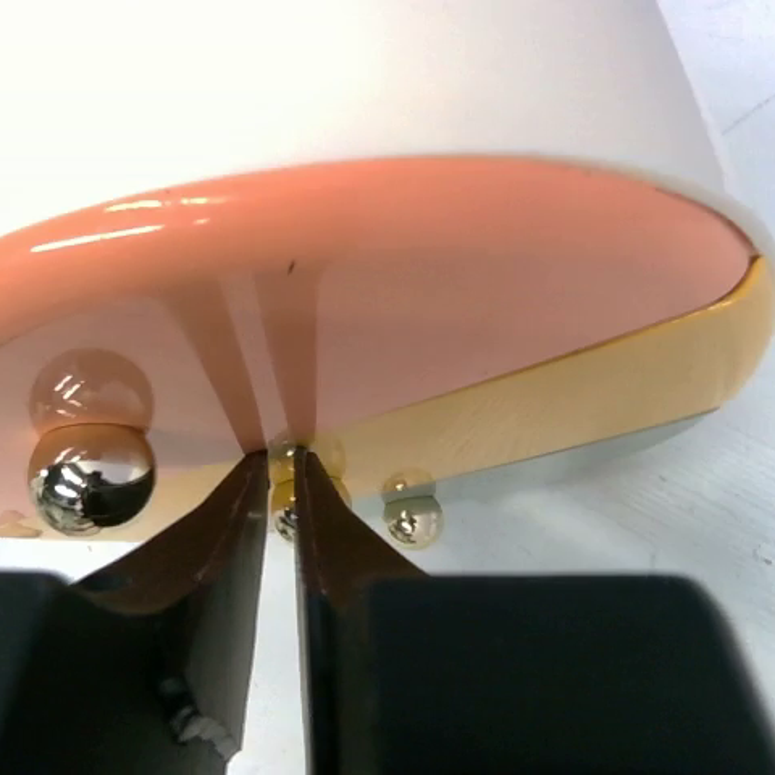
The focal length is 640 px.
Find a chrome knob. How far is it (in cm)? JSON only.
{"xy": [89, 472], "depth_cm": 11.3}
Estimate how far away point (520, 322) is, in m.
0.10
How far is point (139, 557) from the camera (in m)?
0.08
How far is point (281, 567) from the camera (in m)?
0.33
